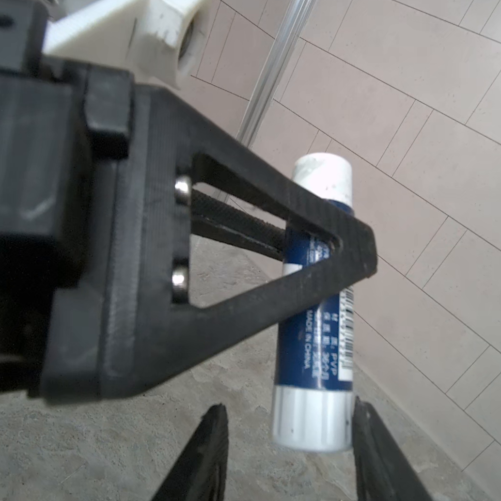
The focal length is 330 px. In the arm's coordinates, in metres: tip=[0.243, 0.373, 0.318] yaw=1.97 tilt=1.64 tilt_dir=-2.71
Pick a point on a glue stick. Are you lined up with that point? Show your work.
Glue stick: at (316, 341)
Where the gripper would land if it went straight down: (285, 424)
Gap right in the picture ≈ 0.001 m
Gap up in the picture ≈ 0.012 m
Picture right, in the arm's axes = (cos(yaw), sin(yaw)) = (cos(1.97), sin(1.97)) = (-0.389, 0.921)
Picture up, in the arm's axes = (-sin(yaw), cos(yaw)) = (-0.921, -0.389)
Move = gap right × picture right + gap up × picture up = 0.001 × (-0.389, 0.921) + 0.012 × (-0.921, -0.389) = (-0.011, -0.004) m
Goal = tip + move = (0.243, 0.373) + (-0.011, -0.004) = (0.232, 0.369) m
Distance to move = √((-0.011)² + (-0.004)²) = 0.012 m
Lined up (within 0.02 m)? 0.012 < 0.02, so yes
